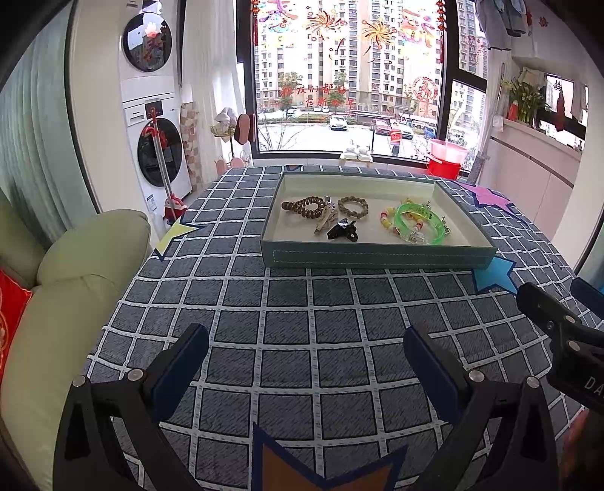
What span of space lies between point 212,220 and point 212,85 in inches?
73.09

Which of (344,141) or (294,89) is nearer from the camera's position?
(294,89)

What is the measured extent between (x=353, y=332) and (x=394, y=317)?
0.043 meters

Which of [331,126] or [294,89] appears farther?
[331,126]

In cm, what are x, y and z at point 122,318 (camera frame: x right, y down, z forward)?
(-19.6, 6.5, 18.8)

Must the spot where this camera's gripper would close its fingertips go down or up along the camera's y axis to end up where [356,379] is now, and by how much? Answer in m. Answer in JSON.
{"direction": "down", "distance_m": 0.055}

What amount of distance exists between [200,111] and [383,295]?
1.966 meters

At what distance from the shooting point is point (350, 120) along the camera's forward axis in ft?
5.864

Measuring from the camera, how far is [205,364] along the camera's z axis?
16.1 centimetres

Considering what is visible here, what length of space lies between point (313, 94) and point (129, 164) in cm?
161.1

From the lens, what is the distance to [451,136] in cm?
167.2

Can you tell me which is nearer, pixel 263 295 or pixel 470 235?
pixel 263 295

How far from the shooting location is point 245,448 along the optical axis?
0.112 metres

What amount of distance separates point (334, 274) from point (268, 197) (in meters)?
0.212

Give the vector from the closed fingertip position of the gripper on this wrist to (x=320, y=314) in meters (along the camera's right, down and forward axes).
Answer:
(0.014, 0.015, 0.072)

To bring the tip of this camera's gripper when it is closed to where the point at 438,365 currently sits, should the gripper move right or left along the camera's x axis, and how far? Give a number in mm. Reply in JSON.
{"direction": "right", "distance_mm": 51}

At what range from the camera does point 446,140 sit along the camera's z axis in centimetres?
170.3

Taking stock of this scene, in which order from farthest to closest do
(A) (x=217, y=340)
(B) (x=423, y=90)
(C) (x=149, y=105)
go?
(B) (x=423, y=90) > (C) (x=149, y=105) > (A) (x=217, y=340)

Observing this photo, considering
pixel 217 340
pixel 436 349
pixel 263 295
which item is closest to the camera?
pixel 436 349

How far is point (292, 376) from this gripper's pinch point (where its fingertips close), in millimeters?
60

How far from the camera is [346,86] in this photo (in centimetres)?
158.2

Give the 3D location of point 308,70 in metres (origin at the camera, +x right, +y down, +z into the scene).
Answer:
(0.039, -1.603, 1.506)

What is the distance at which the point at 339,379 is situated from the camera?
155 mm

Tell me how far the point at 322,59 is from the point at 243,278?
2.088 meters

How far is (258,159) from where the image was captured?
6.626ft

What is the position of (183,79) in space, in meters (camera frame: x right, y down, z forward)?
(-1.057, -1.570, 1.377)

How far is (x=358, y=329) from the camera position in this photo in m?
0.189
